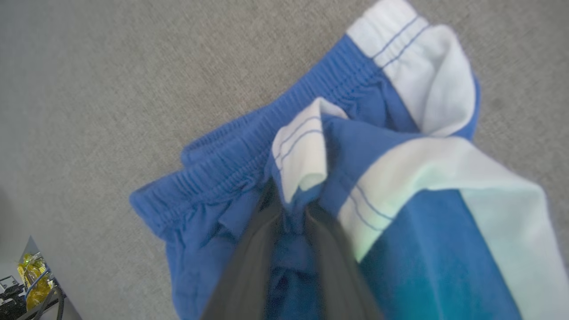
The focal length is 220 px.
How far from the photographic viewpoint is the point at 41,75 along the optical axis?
140 millimetres

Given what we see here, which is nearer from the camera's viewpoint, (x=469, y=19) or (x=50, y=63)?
(x=469, y=19)

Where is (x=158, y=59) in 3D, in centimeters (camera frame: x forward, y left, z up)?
(12.1, 7.0, 5.5)

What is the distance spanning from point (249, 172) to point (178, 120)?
0.172 ft

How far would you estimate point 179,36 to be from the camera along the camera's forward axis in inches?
4.67

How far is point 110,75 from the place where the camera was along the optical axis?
12.8cm

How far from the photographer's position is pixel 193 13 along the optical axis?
117 millimetres

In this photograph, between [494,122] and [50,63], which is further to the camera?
[50,63]

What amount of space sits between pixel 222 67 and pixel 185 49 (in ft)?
0.080

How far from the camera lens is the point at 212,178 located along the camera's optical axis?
105 mm

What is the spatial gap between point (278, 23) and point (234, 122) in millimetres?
55

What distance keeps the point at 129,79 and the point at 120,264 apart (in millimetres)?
116

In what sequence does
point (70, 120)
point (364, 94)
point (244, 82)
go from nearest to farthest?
point (364, 94) → point (244, 82) → point (70, 120)

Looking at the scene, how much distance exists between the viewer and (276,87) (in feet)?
0.367

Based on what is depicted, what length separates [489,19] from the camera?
10.0cm

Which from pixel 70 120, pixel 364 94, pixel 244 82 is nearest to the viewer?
pixel 364 94

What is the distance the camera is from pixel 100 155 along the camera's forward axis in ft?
0.438

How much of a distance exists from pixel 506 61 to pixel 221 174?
14.6 centimetres

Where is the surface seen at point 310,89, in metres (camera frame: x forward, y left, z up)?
(0.096, -0.011, 0.030)

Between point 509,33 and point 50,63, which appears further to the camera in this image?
point 50,63

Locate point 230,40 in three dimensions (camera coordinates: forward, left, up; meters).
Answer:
(0.115, 0.028, 0.062)

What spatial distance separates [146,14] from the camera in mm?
121

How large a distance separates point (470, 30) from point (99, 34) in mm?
202
